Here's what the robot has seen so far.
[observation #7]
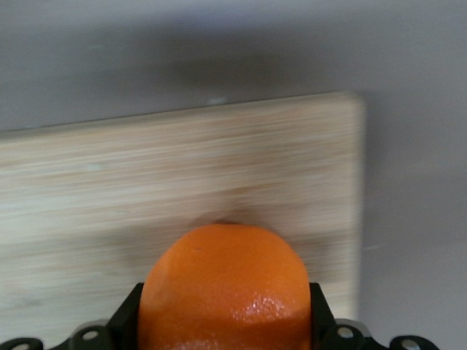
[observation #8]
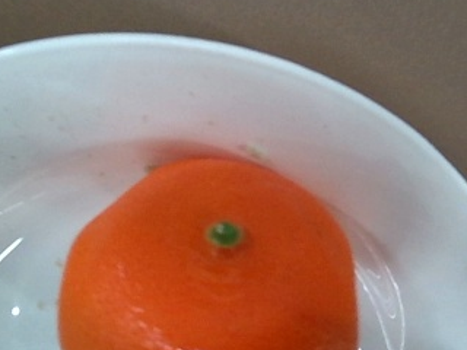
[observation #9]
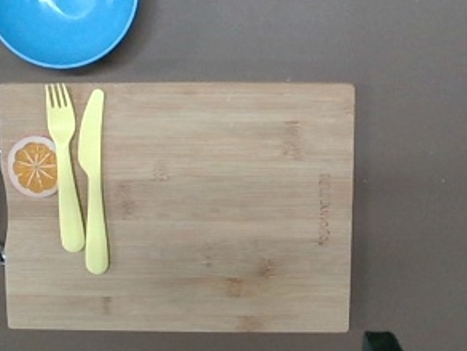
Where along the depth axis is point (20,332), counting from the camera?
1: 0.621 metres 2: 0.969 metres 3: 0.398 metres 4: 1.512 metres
1
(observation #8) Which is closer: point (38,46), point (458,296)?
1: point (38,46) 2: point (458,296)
1
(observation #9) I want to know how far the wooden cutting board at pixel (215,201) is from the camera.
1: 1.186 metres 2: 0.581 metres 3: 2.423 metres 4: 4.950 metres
2
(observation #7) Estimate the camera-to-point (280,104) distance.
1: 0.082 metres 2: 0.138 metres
2
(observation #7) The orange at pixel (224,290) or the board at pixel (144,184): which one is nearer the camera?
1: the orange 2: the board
1
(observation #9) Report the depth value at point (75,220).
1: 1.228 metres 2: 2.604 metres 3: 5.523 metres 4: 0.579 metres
4
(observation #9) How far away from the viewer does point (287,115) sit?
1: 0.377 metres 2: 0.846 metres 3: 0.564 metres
3
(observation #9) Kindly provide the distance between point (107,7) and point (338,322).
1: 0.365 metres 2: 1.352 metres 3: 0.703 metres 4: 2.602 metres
1
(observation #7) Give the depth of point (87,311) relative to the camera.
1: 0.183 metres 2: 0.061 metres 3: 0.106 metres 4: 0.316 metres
1
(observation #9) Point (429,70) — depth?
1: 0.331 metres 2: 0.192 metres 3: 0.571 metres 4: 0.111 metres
3
